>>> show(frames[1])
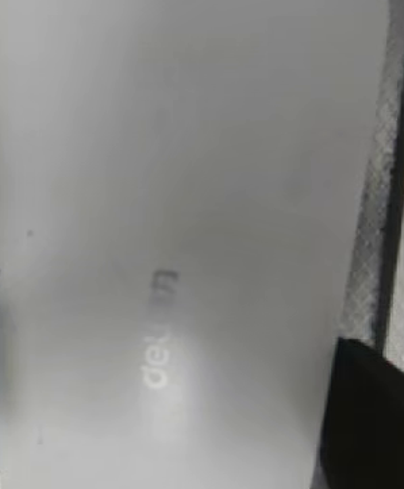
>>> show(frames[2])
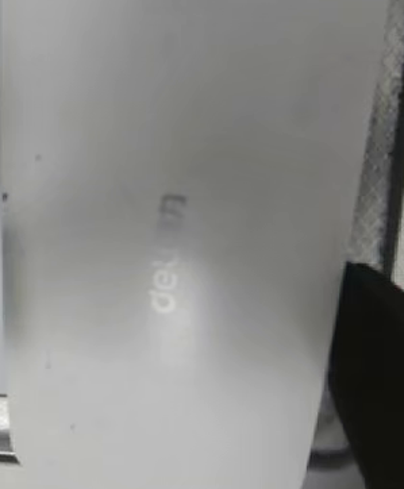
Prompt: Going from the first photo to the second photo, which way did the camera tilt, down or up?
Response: down

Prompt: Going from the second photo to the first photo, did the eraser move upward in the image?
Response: no

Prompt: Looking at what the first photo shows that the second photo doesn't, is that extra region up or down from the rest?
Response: up

